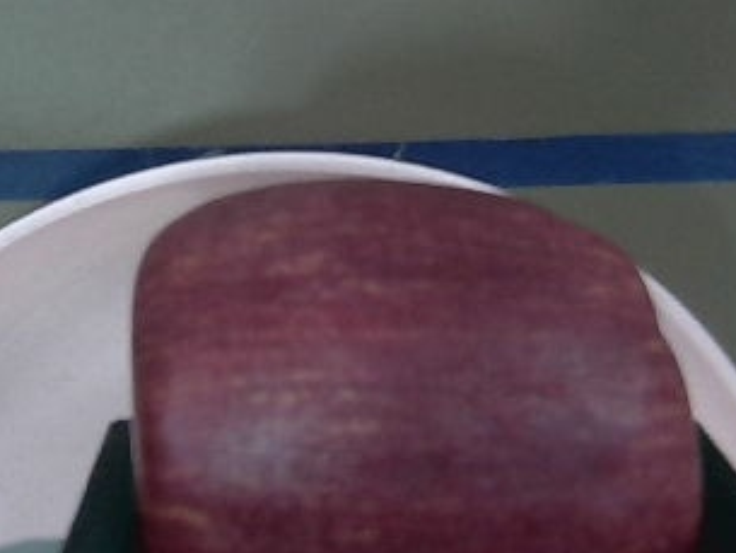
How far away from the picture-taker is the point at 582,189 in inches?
8.71

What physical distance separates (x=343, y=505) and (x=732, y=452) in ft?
0.388

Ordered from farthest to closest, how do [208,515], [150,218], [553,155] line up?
[553,155]
[150,218]
[208,515]

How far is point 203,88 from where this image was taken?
8.26 inches

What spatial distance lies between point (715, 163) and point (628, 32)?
0.031 m

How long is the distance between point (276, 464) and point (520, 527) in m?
0.026

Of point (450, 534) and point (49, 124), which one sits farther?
point (49, 124)

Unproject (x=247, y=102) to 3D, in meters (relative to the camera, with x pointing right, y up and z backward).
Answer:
(-0.023, 0.033, -0.211)

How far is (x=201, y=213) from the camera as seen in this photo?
0.476ft

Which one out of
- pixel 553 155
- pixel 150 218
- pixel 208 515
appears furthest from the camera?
pixel 553 155

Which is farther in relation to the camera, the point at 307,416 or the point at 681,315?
the point at 681,315

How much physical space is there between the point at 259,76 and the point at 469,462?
110 mm

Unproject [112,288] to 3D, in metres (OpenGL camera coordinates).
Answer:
(-0.048, -0.002, -0.210)

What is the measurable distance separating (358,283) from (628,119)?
107 millimetres

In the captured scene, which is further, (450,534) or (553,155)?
(553,155)

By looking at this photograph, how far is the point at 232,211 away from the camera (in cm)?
14.2

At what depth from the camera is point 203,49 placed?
0.208 m

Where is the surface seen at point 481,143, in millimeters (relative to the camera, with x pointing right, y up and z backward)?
(22, 26, -217)

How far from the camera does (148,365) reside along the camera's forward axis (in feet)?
0.420

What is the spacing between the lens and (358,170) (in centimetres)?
19.1

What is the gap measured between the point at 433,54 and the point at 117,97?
0.197 ft

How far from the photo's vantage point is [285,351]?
12.3 centimetres

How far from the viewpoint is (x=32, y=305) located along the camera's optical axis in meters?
0.206
